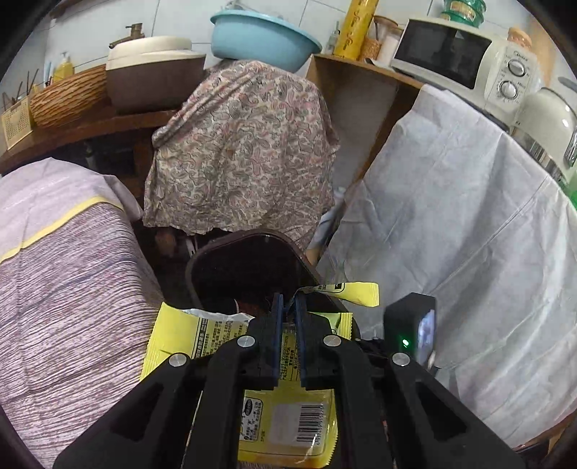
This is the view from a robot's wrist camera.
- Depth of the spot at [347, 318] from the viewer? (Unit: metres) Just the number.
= 0.119
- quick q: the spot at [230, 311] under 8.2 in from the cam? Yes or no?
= no
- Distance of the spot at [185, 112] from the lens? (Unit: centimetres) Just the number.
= 38.5
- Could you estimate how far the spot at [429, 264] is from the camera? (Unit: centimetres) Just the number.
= 36.6
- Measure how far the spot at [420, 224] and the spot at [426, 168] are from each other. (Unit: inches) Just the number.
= 4.3
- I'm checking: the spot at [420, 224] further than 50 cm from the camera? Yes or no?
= no
